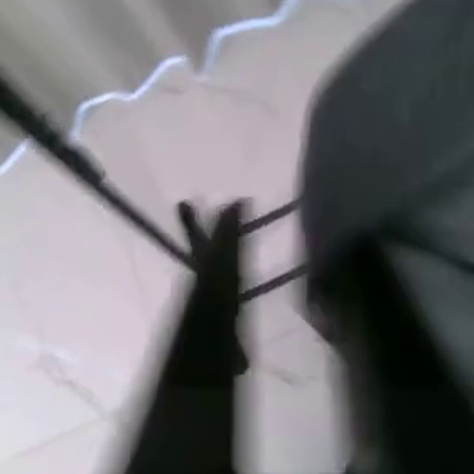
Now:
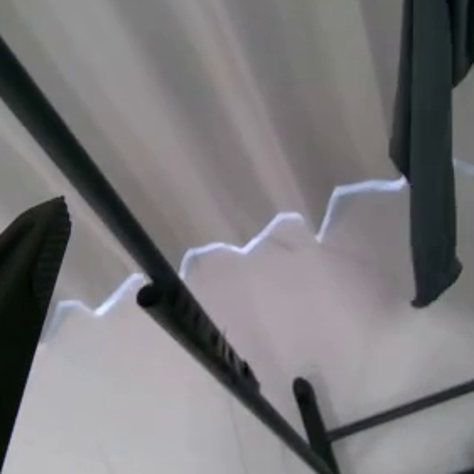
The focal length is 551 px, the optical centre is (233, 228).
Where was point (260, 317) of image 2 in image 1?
[149, 155]
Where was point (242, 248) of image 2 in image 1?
[131, 96]
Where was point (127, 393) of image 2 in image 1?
[32, 236]
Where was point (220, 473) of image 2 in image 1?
[117, 289]
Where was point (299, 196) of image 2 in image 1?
[176, 36]
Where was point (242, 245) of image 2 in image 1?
[131, 92]
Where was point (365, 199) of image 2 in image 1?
[243, 37]
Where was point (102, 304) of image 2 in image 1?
[3, 161]
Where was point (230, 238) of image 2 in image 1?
[117, 86]
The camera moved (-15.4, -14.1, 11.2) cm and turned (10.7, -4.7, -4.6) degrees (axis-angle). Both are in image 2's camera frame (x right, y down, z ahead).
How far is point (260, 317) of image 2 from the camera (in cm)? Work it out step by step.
In image 1: (149, 155)
Lens distortion: small
With the camera's turn undone = (149, 155) rotated by (-10.7, 4.7, 4.6) degrees = (197, 254)
Disparity in x = 197 - 260 = -63 px
Pixels from centre = 197 - 233 = -36 px
Depth = (focal length × move right - pixels from centre × move ahead) / disparity = (551 × (-15.4) - (-36) × 11.2) / (-63) = (-8485.4 - (-403.2)) / (-63) = -8082.2 / (-63) = 128.3 cm
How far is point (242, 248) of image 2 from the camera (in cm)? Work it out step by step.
In image 1: (131, 96)
Lens distortion: small
With the camera's turn undone = (131, 96) rotated by (-10.7, 4.7, 4.6) degrees = (186, 196)
Disparity in x = 186 - 242 = -56 px
Pixels from centre = 186 - 233 = -47 px
Depth = (focal length × move right - pixels from centre × move ahead) / disparity = (551 × (-15.4) - (-47) × 11.2) / (-56) = (-8485.4 - (-526.4)) / (-56) = -7959 / (-56) = 142.1 cm
